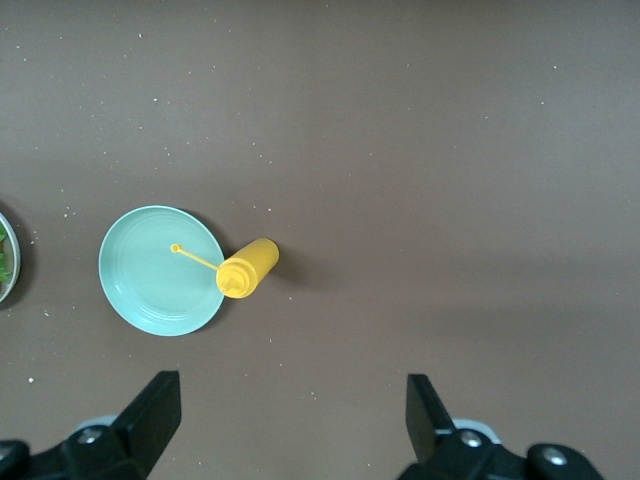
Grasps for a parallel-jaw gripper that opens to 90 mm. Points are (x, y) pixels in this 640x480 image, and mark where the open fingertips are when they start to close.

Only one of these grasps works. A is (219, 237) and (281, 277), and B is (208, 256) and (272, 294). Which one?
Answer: B

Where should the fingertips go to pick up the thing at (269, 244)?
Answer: [[223, 251], [261, 295]]

